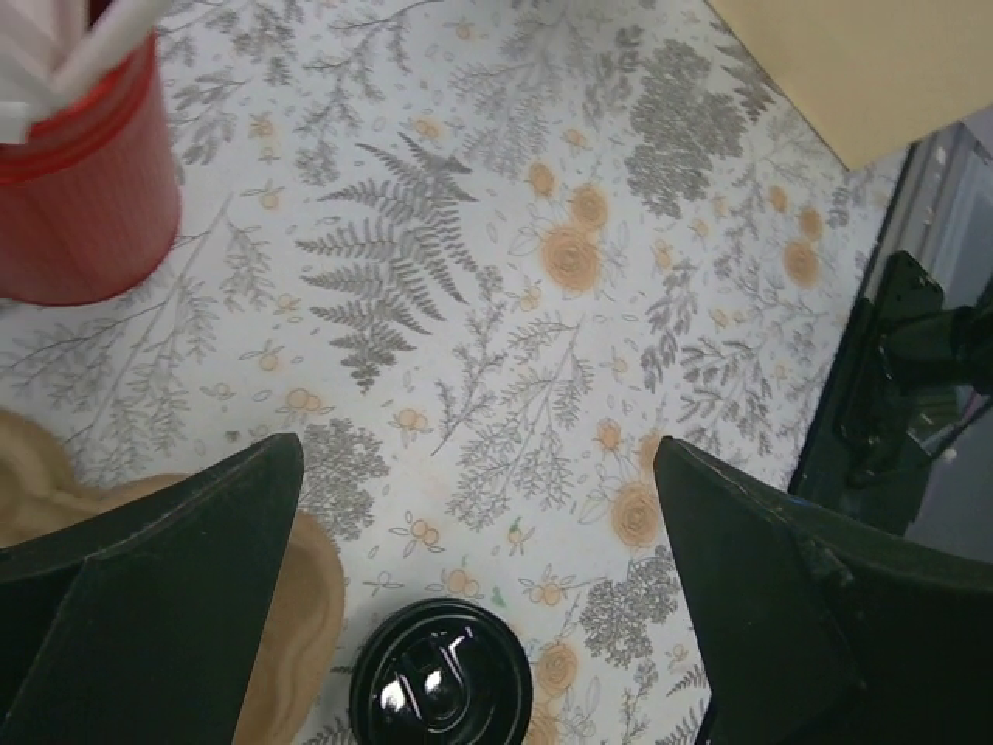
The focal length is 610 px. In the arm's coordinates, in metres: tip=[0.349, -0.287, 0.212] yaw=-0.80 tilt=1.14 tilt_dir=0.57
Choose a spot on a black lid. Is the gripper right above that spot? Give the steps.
Black lid: pixel (442, 674)
Where the gripper would land: (335, 483)
Error right in the picture ≈ 0.056 m
Error up in the picture ≈ -0.095 m
Picture right, in the arm's axes = (cos(yaw), sin(yaw)) = (cos(-0.80), sin(-0.80)) = (0.697, -0.717)
Picture up, in the arm's axes = (-sin(yaw), cos(yaw)) = (0.717, 0.697)
Move = error right × picture right + error up × picture up = 0.056 × (0.697, -0.717) + (-0.095) × (0.717, 0.697) = (-0.029, -0.106) m
New position = tip + move = (0.349, -0.287) + (-0.029, -0.106) = (0.320, -0.393) m
Length of the move = √((-0.029)² + (-0.106)²) = 0.110 m
Lined up (within 0.02 m)? 0.110 ≥ 0.02, so no
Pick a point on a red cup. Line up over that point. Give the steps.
Red cup: pixel (87, 190)
Where the gripper would land: (335, 483)
Error right in the picture ≈ -0.105 m
Error up in the picture ≈ 0.085 m
Picture right, in the arm's axes = (cos(yaw), sin(yaw)) = (cos(-0.80), sin(-0.80)) = (0.697, -0.717)
Picture up, in the arm's axes = (-sin(yaw), cos(yaw)) = (0.717, 0.697)
Move = error right × picture right + error up × picture up = -0.105 × (0.697, -0.717) + 0.085 × (0.717, 0.697) = (-0.012, 0.135) m
New position = tip + move = (0.349, -0.287) + (-0.012, 0.135) = (0.337, -0.152) m
Length of the move = √((-0.012)² + 0.135²) = 0.136 m
Lined up before moving (within 0.02 m)? 0.136 ≥ 0.02, so no
